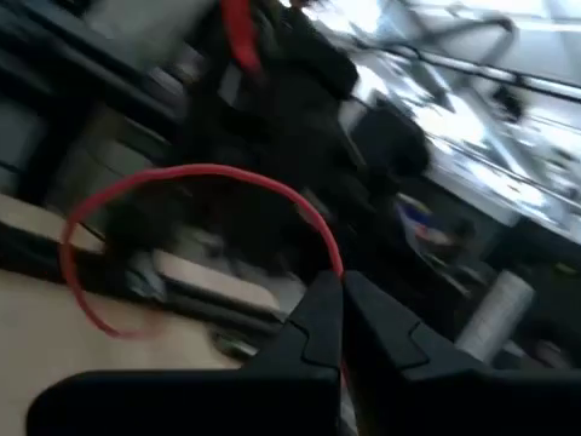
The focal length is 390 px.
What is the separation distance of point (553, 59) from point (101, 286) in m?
4.276

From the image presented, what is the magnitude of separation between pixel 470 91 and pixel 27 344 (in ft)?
17.436

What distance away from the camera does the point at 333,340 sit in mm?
65

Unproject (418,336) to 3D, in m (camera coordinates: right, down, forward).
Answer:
(0.022, 0.020, 0.067)

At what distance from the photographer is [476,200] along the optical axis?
5329 millimetres

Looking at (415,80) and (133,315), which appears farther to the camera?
(415,80)

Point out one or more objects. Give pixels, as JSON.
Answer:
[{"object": "thin red cord", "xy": [197, 170]}]

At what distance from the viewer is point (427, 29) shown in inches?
168.99

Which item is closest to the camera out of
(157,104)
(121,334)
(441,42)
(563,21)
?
(121,334)

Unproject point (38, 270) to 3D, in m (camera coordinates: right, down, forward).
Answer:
(-0.334, 0.070, 0.527)

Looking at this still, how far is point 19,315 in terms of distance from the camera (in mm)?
463

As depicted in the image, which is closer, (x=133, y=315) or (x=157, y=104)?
(x=133, y=315)

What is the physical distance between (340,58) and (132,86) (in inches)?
28.72

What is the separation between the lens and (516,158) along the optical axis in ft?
16.693

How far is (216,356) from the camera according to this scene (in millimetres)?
612

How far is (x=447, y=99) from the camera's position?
201.60 inches

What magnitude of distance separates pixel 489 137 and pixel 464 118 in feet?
1.381

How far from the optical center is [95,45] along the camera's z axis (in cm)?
84.2
